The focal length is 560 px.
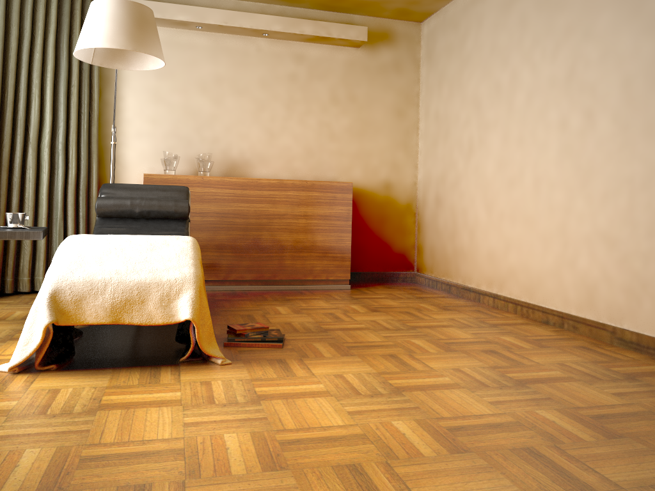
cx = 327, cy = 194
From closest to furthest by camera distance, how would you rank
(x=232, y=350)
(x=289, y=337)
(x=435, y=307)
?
(x=232, y=350)
(x=289, y=337)
(x=435, y=307)

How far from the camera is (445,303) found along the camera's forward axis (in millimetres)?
4113

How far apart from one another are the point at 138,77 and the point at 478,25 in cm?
279

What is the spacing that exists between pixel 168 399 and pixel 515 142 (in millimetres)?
2861

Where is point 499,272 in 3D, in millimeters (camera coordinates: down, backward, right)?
(552, -3998, 1215)

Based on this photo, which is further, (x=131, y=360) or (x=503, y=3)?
(x=503, y=3)

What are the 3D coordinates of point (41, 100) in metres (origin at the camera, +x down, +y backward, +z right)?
(-0.68, -4.09, -2.07)

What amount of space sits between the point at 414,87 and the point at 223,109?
71.4 inches

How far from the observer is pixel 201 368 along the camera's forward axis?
230 cm

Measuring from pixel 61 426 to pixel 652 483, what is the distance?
1.62m

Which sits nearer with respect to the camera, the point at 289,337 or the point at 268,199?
the point at 289,337

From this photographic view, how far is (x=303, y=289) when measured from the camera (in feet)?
15.2

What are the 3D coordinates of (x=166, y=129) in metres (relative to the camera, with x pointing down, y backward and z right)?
(-0.55, -4.77, -1.36)

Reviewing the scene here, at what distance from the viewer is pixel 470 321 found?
3.46 meters

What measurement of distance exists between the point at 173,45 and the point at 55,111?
1.15 m

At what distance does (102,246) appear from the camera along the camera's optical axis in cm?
251

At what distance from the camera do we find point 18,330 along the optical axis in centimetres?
289

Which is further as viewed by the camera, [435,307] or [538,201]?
[435,307]

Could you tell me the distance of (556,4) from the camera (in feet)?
11.5

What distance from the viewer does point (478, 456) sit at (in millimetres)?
1545

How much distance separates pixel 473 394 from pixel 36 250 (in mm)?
3313

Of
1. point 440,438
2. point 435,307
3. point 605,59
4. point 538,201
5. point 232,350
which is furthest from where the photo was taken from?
point 435,307

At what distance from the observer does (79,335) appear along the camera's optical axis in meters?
2.76
